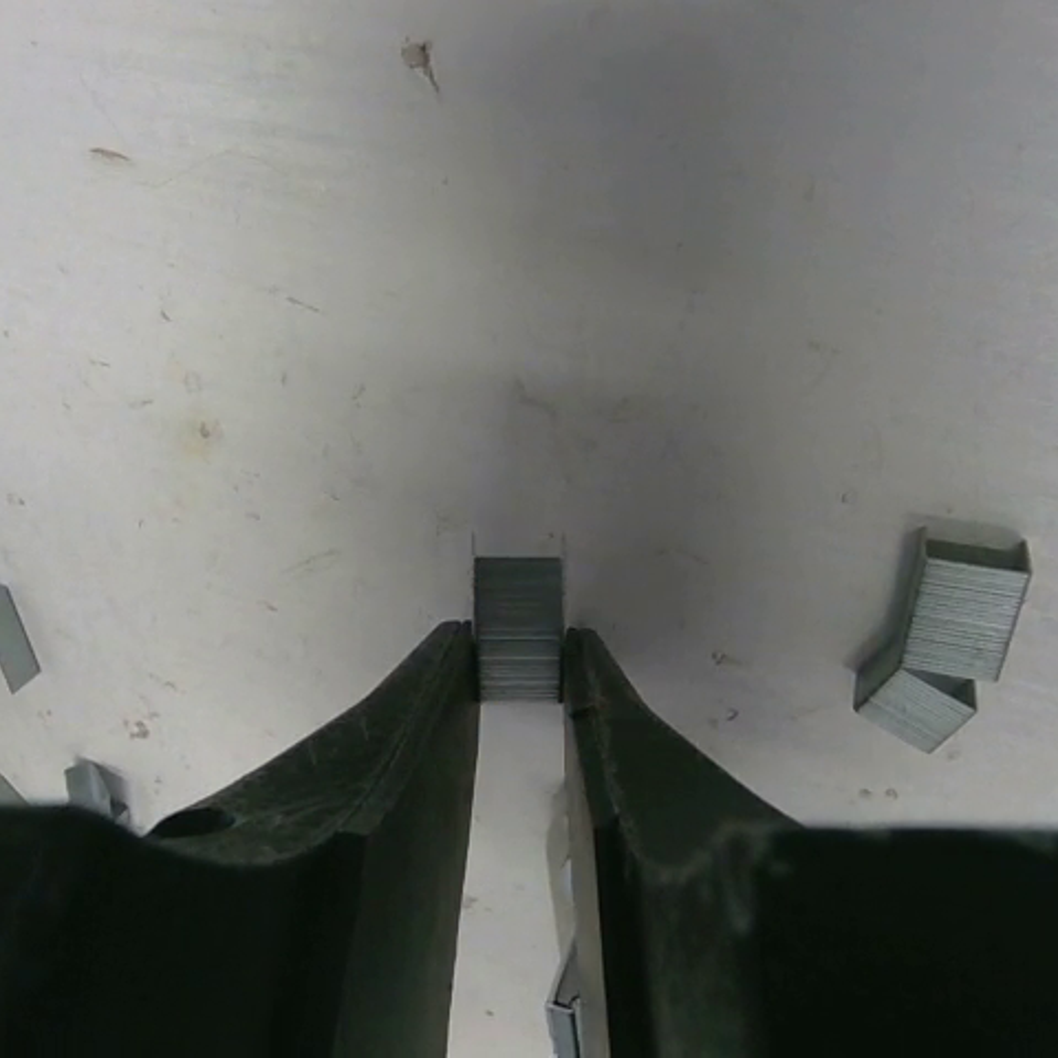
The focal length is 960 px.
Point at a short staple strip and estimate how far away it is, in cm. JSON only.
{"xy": [519, 602], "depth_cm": 14.0}
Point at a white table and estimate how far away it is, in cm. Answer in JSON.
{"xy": [862, 245], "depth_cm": 10.8}
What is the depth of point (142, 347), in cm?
14.8
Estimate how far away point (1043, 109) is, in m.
0.096
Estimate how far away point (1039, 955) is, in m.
0.031
